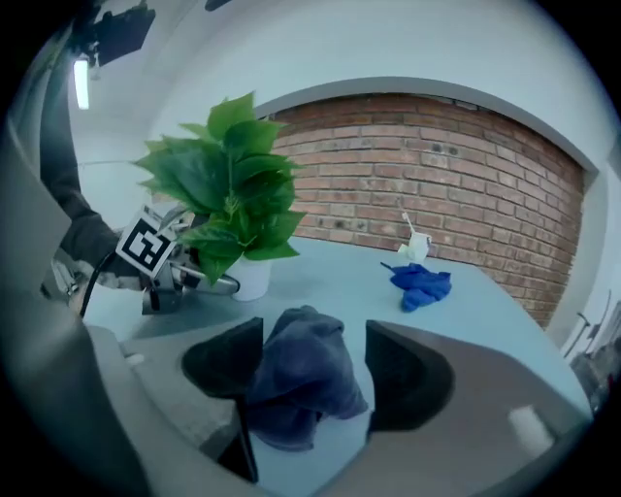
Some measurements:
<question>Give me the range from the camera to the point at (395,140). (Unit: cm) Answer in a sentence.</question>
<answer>Measured from the camera, the point at (395,140) is 45.6 centimeters away.</answer>
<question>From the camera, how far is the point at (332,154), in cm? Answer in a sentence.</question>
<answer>Relative to the camera, the point at (332,154) sits at a depth of 57.8 centimeters.</answer>
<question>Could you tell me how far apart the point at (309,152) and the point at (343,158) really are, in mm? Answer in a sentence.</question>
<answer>As the crow flies, the point at (309,152) to the point at (343,158) is 173 millimeters.</answer>
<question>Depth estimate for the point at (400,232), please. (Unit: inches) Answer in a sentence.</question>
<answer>From the lens, the point at (400,232) is about 21.2 inches away.</answer>
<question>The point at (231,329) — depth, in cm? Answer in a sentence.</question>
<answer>The camera is separated from the point at (231,329) by 6.3 centimeters.</answer>
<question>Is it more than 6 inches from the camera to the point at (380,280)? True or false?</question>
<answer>true</answer>
